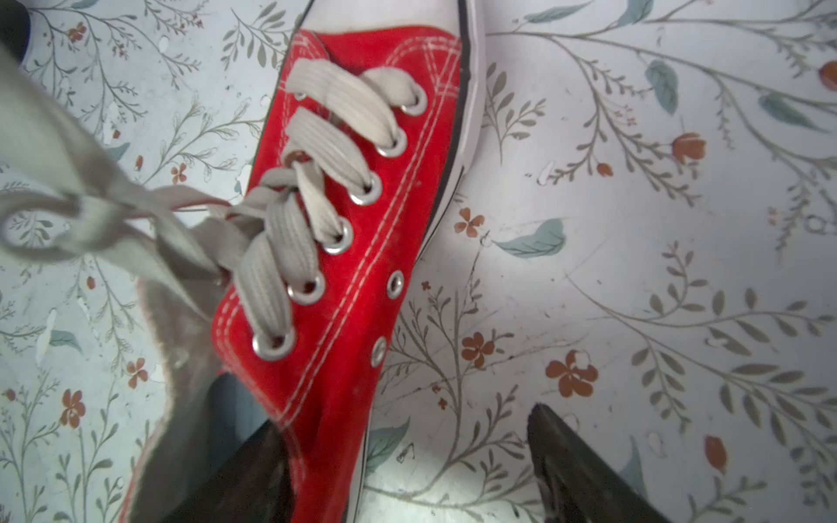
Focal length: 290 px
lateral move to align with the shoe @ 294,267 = Left 0.03 m
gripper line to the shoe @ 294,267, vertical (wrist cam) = Up 0.05 m
